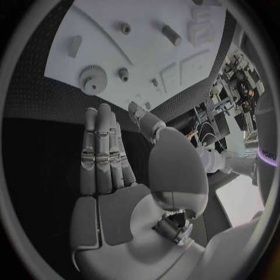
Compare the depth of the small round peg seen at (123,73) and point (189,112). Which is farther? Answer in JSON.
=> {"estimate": "point (189,112)"}
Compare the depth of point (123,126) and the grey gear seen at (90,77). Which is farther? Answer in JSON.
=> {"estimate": "point (123,126)"}
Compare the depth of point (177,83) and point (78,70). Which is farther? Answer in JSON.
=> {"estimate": "point (177,83)"}
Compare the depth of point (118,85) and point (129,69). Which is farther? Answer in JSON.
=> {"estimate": "point (118,85)"}
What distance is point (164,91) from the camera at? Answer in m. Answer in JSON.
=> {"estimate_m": 0.268}
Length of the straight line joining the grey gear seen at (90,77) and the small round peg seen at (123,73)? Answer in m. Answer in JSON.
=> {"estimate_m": 0.067}
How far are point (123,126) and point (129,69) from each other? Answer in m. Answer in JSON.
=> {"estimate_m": 0.307}
